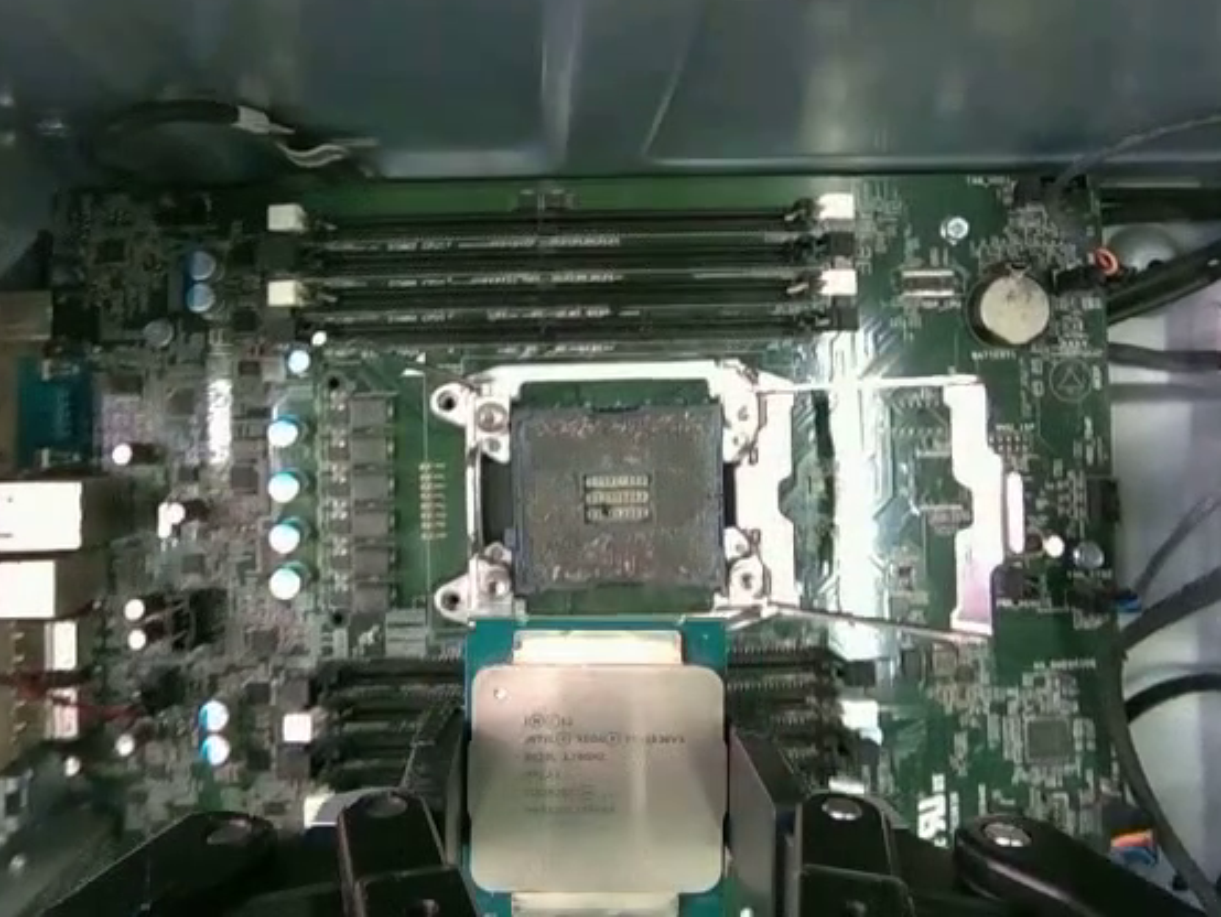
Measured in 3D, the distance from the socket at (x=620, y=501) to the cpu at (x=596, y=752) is 115 mm.
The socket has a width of 61 mm.
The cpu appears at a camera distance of 149 mm.
